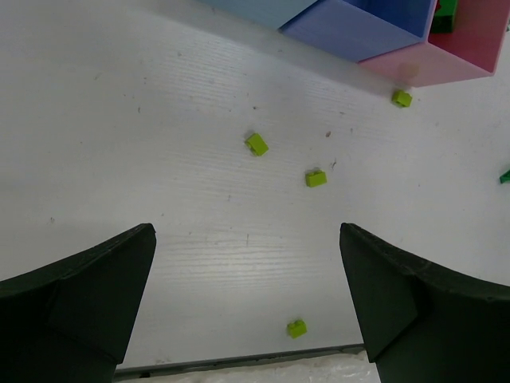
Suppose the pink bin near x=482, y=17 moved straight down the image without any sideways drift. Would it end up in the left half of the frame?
no
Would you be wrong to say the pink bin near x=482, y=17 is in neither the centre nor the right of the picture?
yes
